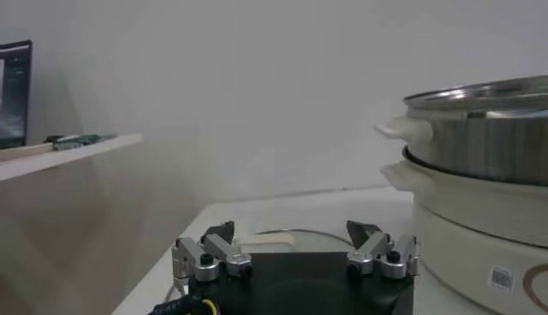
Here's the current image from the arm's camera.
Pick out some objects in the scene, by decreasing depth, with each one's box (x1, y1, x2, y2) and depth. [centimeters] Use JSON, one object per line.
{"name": "black laptop", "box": [0, 41, 32, 149], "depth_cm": 63.2}
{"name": "white wall shelf", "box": [0, 134, 142, 181], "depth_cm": 34.5}
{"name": "white electric cooker", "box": [375, 76, 548, 315], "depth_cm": 25.5}
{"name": "stainless steel steamer pot", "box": [375, 75, 548, 186], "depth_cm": 23.2}

